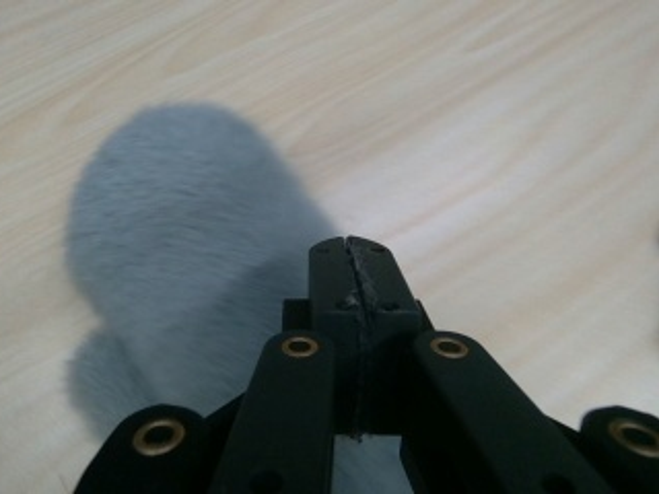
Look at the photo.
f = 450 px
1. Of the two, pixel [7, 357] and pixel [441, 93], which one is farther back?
pixel [441, 93]
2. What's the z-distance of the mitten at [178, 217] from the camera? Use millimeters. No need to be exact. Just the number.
168
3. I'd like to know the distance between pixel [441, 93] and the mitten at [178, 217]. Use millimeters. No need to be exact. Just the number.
122
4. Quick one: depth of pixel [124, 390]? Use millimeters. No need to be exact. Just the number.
144
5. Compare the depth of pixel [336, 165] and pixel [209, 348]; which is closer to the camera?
pixel [209, 348]
